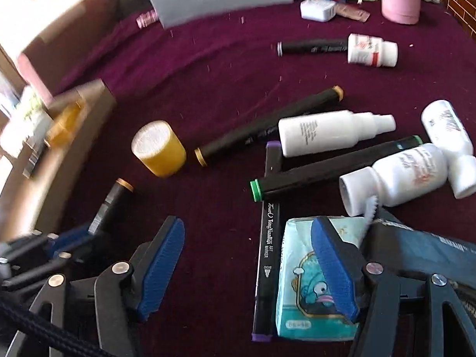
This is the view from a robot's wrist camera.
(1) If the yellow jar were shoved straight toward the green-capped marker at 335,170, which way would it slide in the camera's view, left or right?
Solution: Right
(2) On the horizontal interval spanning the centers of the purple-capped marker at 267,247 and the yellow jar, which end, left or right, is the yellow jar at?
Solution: Left
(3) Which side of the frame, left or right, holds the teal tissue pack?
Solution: Right
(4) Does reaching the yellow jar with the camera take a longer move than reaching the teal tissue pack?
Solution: Yes
